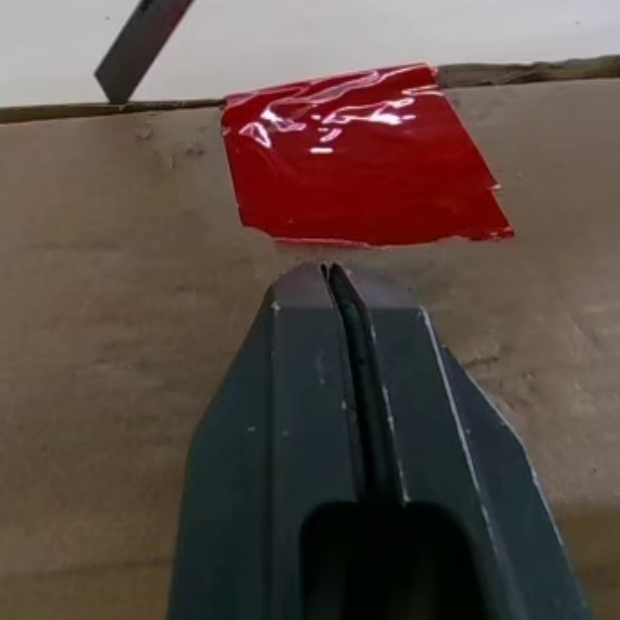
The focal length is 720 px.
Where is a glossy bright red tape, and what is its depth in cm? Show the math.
Location: (353, 159)
Edges: (233, 178), (476, 149)
Apparent size = sqrt((476 - 233)^2 + (178 - 149)^2) = 245 px
True size: about 4.6 cm
Distance from the camera = focal length * true size / apparent size = 720 * 4.6 / 245 = 13.5 cm
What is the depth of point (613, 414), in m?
0.095
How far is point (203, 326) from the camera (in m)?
0.105
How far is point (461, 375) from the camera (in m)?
0.070
